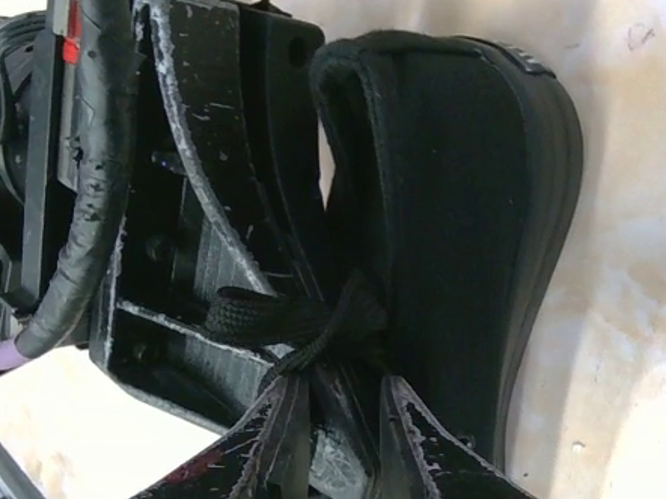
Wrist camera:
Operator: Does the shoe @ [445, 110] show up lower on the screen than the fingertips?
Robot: no
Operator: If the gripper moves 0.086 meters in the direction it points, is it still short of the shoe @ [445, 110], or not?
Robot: no
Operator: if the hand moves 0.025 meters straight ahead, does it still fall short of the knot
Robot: no
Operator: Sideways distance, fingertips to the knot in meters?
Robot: 0.020 meters to the left
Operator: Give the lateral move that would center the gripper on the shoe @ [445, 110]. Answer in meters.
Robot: 0.023 meters to the right
